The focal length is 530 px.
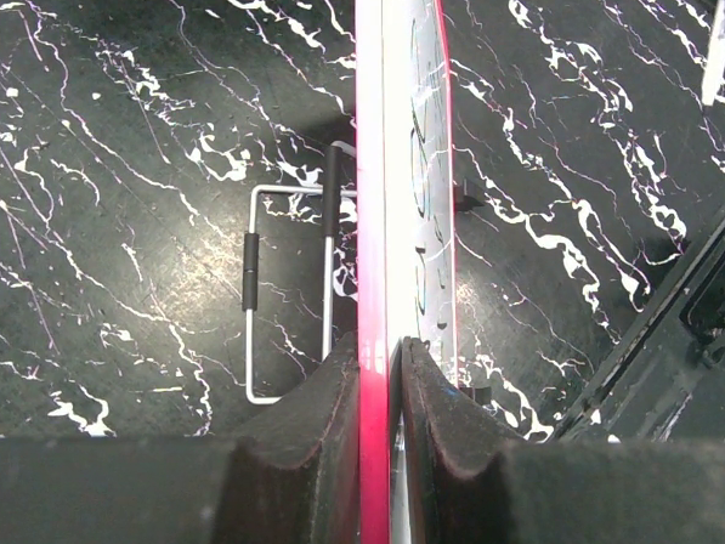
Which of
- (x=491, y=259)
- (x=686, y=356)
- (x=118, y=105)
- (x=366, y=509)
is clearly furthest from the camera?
(x=686, y=356)

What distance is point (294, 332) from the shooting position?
1.223 feet

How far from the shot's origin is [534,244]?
42.9 cm

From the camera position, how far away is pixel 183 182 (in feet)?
1.208

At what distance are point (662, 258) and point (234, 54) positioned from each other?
0.398 meters

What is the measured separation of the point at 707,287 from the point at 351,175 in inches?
13.36

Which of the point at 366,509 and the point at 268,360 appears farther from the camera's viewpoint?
the point at 268,360

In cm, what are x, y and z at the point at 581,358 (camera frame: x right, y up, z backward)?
(18.2, -7.2, -42.6)

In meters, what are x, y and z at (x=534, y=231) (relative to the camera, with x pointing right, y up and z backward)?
(0.144, 0.034, -0.431)

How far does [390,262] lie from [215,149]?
11.44 inches

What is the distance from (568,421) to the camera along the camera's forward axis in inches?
16.39

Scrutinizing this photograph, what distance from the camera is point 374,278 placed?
0.117 m

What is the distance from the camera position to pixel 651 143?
47.2cm

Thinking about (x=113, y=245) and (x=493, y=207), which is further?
(x=493, y=207)

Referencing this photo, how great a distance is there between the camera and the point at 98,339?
0.343 metres

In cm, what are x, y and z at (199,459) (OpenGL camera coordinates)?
(-1.0, -1.2, -3.3)

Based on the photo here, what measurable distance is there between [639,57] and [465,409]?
513 mm

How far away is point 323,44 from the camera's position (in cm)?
40.6

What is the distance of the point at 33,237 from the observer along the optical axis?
34.2 cm

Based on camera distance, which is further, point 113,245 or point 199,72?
point 199,72

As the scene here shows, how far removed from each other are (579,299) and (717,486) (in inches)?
17.09

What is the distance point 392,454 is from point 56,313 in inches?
11.80

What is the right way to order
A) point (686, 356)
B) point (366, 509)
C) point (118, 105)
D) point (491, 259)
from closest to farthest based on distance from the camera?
point (366, 509), point (118, 105), point (491, 259), point (686, 356)
